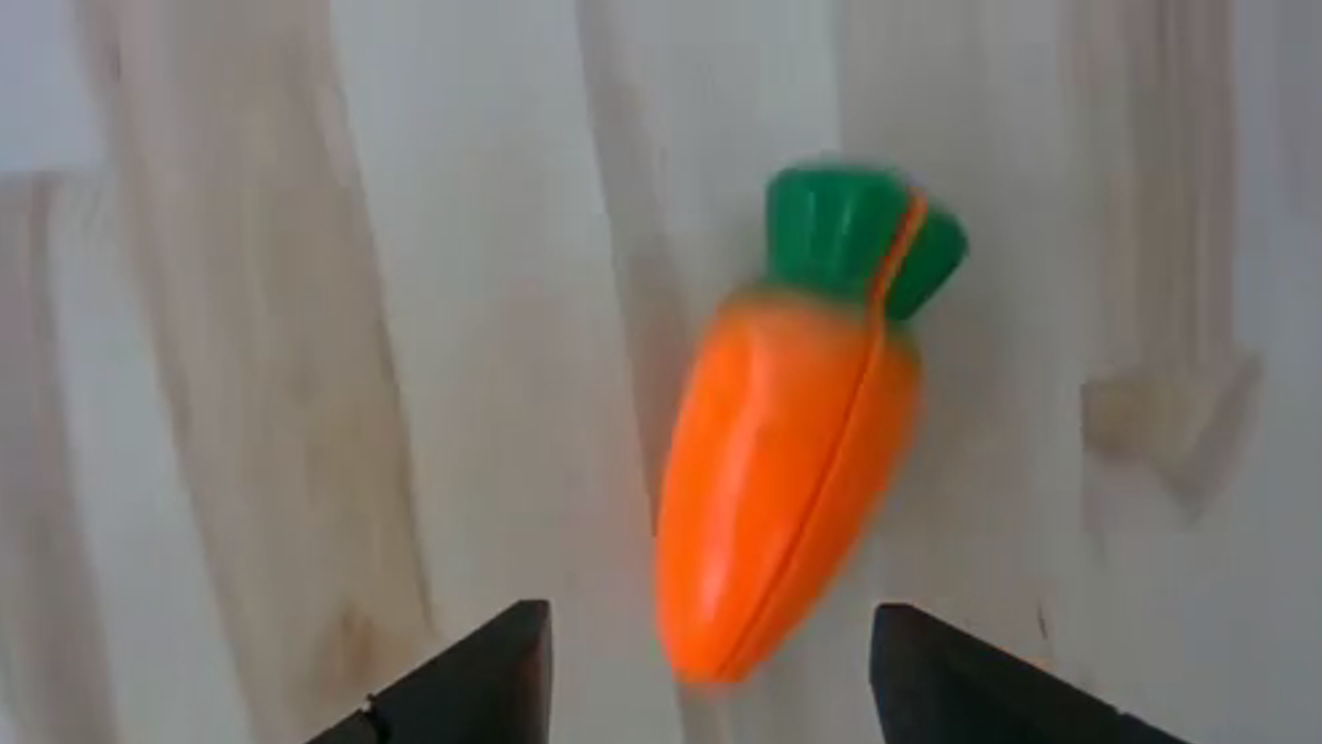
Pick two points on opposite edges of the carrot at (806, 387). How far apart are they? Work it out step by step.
Real size ≈ 8.6 cm
Endpoints: (719, 686), (871, 169)
Size in the image = √((871 - 719)² + (686 - 169)²) = 539 px
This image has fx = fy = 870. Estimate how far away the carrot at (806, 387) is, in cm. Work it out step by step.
Distance = focal length · real size / size in the image = 870 · 8.6 / 539 = 13.9 cm
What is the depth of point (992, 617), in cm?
20.2
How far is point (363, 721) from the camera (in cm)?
7.2
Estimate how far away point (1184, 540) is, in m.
0.21
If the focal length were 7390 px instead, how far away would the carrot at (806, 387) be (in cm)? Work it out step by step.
Distance = focal length · real size / size in the image = 7390 · 8.6 / 539 = 117.9 cm
